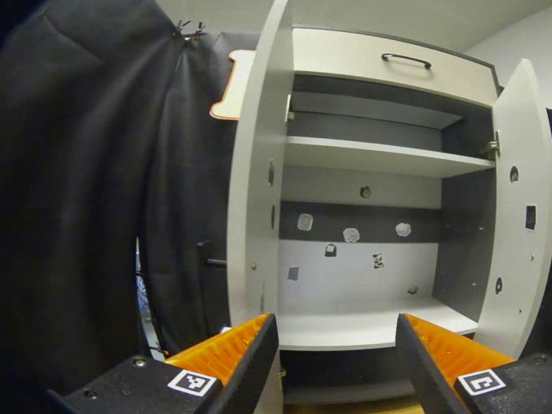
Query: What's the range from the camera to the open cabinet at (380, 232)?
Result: 68 cm
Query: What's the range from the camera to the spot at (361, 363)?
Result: 57 cm
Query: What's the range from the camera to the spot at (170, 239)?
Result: 77 cm
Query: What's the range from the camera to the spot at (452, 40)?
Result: 135 cm
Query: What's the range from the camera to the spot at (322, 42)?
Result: 45 cm
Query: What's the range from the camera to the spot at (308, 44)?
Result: 45 cm
